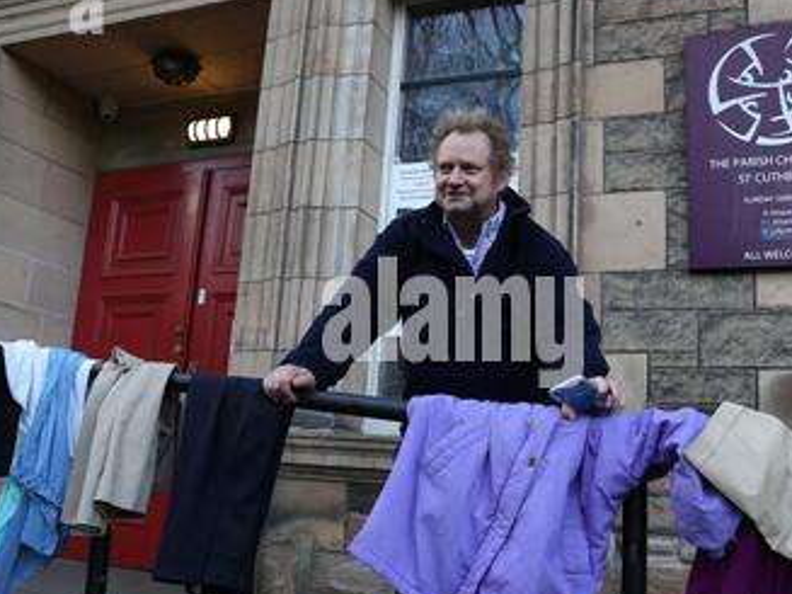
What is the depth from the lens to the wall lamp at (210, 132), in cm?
571.9
